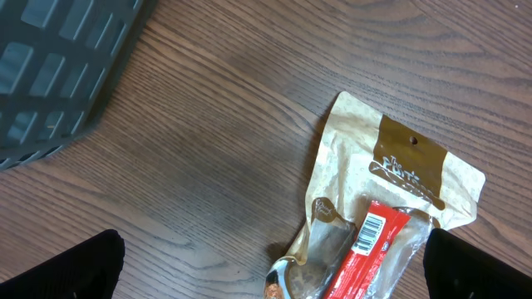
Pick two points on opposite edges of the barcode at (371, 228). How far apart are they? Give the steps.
Actual size ≈ 3.3 cm
Endpoints: (360, 253), (378, 215)
Size in pixels = √((378 − 360)² + (253 − 215)²) = 42 px
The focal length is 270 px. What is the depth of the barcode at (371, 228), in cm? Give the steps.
Depth = focal length × actual size / size in pixels = 270 × 3.3 / 42 = 21.2 cm
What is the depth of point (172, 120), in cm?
24.7
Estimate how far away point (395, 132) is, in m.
0.236
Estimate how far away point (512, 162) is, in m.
0.245
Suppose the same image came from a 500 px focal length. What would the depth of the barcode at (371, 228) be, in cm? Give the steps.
Depth = focal length × actual size / size in pixels = 500 × 3.3 / 42 = 39.3 cm
